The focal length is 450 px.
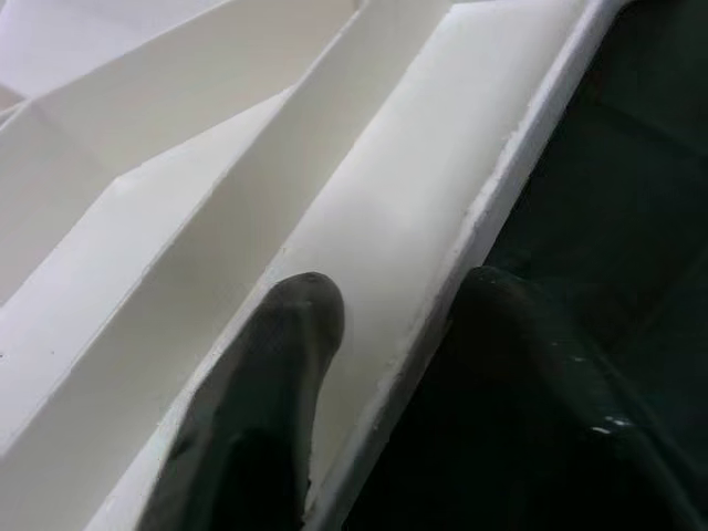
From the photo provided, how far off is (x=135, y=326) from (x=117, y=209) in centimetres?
13.4

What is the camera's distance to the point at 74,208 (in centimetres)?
21.5

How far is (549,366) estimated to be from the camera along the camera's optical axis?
0.065 metres

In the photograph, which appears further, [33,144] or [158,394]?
[33,144]

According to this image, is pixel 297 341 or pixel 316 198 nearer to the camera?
pixel 297 341

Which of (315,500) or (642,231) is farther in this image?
(642,231)

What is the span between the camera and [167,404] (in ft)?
0.389

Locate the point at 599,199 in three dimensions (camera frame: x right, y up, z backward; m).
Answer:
(0.058, 0.016, -0.109)

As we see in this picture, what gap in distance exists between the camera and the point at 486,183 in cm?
10.3

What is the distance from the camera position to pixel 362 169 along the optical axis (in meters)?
0.154

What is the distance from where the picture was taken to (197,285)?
0.116m

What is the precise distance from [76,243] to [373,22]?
168mm

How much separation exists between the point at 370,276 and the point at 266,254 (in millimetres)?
33

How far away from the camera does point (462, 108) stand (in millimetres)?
153

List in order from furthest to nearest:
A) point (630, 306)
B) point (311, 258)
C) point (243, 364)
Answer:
point (311, 258), point (630, 306), point (243, 364)

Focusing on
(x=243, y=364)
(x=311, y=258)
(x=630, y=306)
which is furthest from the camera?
(x=311, y=258)

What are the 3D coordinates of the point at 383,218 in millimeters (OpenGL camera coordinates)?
(8, 14, -141)

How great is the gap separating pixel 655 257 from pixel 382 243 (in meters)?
0.069

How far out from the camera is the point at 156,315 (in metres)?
0.109

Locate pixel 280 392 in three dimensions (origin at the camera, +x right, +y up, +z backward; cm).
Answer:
(-1.0, -1.7, -6.1)

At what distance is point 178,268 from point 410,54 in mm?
119

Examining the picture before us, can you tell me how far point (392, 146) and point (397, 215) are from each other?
31 mm

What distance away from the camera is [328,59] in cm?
14.1
